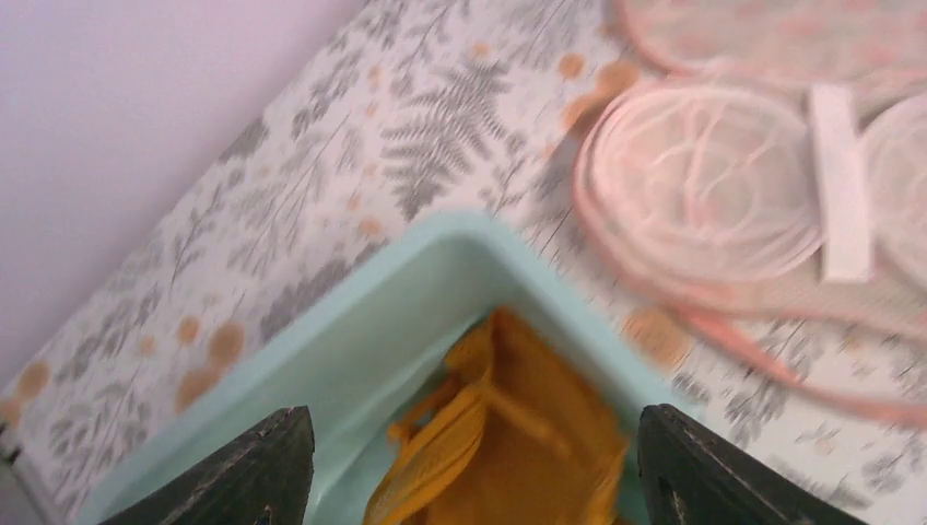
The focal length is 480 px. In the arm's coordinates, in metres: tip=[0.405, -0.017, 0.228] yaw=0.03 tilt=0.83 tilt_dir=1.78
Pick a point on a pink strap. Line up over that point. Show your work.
Pink strap: at (905, 415)
Spot straight below the gripper: (532, 440)
Error right in the picture ≈ 0.200 m
Error up in the picture ≈ 0.013 m
Picture right, in the arm's axes = (cos(yaw), sin(yaw)) = (cos(0.03), sin(0.03)) = (1.000, 0.030)
Picture up, in the arm's axes = (-sin(yaw), cos(yaw)) = (-0.030, 1.000)
Move = error right × picture right + error up × picture up = 0.200 × (1.000, 0.030) + 0.013 × (-0.030, 1.000) = (0.200, 0.019) m
Target = tip + move = (0.405, -0.017) + (0.200, 0.019) = (0.605, 0.002) m
Distance to move = √(0.200² + 0.019²) = 0.201 m
Lined up to begin with (within 0.02 m)? 0.201 ≥ 0.02, so no
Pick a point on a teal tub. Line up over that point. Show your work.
Teal tub: at (349, 363)
Spot straight below the gripper: (532, 440)
Error right in the picture ≈ -0.083 m
Error up in the picture ≈ 0.035 m
Picture right, in the arm's axes = (cos(yaw), sin(yaw)) = (cos(0.03), sin(0.03)) = (1.000, 0.030)
Picture up, in the arm's axes = (-sin(yaw), cos(yaw)) = (-0.030, 1.000)
Move = error right × picture right + error up × picture up = -0.083 × (1.000, 0.030) + 0.035 × (-0.030, 1.000) = (-0.084, 0.033) m
Target = tip + move = (0.405, -0.017) + (-0.084, 0.033) = (0.321, 0.016) m
Distance to move = √((-0.084)² + 0.033²) = 0.090 m
Lined up to begin with (within 0.02 m)? 0.090 ≥ 0.02, so no
